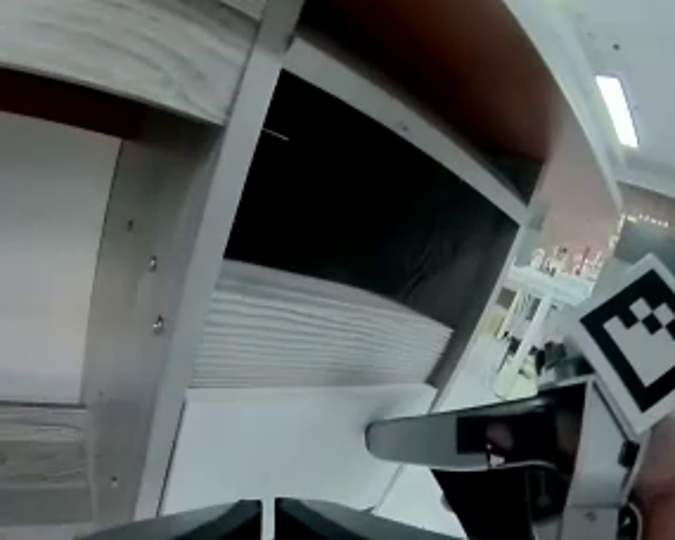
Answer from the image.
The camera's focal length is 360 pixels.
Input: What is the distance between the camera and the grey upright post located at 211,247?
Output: approx. 119 millimeters
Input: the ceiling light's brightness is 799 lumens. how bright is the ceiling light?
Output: 799 lumens
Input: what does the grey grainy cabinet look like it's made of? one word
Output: wood
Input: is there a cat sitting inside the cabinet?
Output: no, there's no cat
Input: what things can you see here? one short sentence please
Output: there's a grey wood-grain cabinet with open compartments, gripper parts, a black and white square marker, and a ceiling light.
